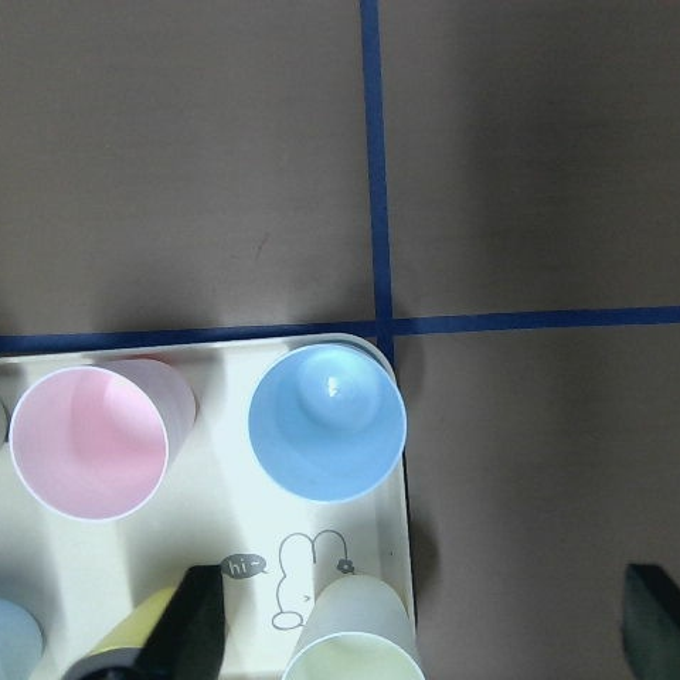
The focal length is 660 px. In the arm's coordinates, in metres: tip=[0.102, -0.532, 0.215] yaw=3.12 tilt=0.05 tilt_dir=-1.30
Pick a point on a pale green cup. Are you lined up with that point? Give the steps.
Pale green cup: pixel (354, 631)
Going straight down, the gripper lands at: (408, 412)
Gap right in the image ≈ -0.030 m
Gap up in the image ≈ -0.098 m
Image right, in the arm's axes = (cos(yaw), sin(yaw)) = (cos(3.12), sin(3.12)) = (-1.000, 0.022)
Image up, in the arm's axes = (-sin(yaw), cos(yaw)) = (-0.022, -1.000)
Move = gap right × image right + gap up × image up = -0.030 × (-1.000, 0.022) + (-0.098) × (-0.022, -1.000) = (0.032, 0.097) m
Target = tip + move = (0.102, -0.532) + (0.032, 0.097) = (0.134, -0.435) m
Distance to move = √(0.032² + 0.097²) = 0.102 m
Lined up (within 0.02 m)? 0.102 ≥ 0.02, so no
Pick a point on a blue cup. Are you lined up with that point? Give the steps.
Blue cup: pixel (326, 432)
Going straight down, the gripper lands at: (408, 412)
Gap right in the image ≈ -0.049 m
Gap up in the image ≈ -0.010 m
Image right, in the arm's axes = (cos(yaw), sin(yaw)) = (cos(3.12), sin(3.12)) = (-1.000, 0.022)
Image up, in the arm's axes = (-sin(yaw), cos(yaw)) = (-0.022, -1.000)
Move = gap right × image right + gap up × image up = -0.049 × (-1.000, 0.022) + (-0.010) × (-0.022, -1.000) = (0.049, 0.009) m
Target = tip + move = (0.102, -0.532) + (0.049, 0.009) = (0.151, -0.523) m
Distance to move = √(0.049² + 0.009²) = 0.050 m
Lined up (within 0.02 m)? 0.050 ≥ 0.02, so no
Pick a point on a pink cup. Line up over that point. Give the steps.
Pink cup: pixel (89, 439)
Going straight down, the gripper lands at: (408, 412)
Gap right in the image ≈ -0.179 m
Gap up in the image ≈ -0.007 m
Image right, in the arm's axes = (cos(yaw), sin(yaw)) = (cos(3.12), sin(3.12)) = (-1.000, 0.022)
Image up, in the arm's axes = (-sin(yaw), cos(yaw)) = (-0.022, -1.000)
Move = gap right × image right + gap up × image up = -0.179 × (-1.000, 0.022) + (-0.007) × (-0.022, -1.000) = (0.179, 0.003) m
Target = tip + move = (0.102, -0.532) + (0.179, 0.003) = (0.281, -0.529) m
Distance to move = √(0.179² + 0.003²) = 0.179 m
Already lined up (within 0.02 m)? 0.179 ≥ 0.02, so no
